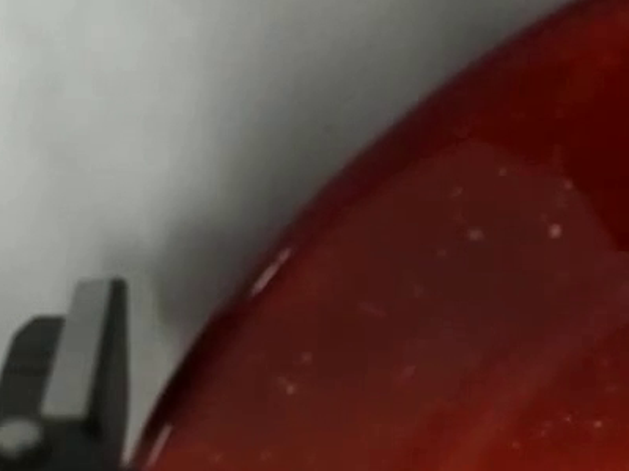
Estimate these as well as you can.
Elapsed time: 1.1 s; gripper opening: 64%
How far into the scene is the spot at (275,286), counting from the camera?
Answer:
16.3 cm
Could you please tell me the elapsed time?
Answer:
1.1 s
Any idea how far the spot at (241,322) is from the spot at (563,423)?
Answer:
4.8 cm
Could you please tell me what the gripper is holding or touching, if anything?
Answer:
The visible part of the gripper does not appear to be holding or touching anything.
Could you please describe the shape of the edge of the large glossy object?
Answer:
Smoothly curved, like an arc
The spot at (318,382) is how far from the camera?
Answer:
16.7 cm
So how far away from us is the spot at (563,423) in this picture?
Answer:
17.0 cm
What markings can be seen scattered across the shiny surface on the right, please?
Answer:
Small pale specks
